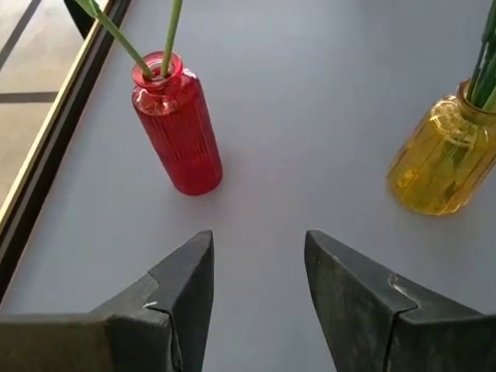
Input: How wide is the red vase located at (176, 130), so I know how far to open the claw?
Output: 49 mm
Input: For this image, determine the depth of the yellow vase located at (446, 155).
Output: 237 mm
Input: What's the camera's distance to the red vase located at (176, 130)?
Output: 245 mm
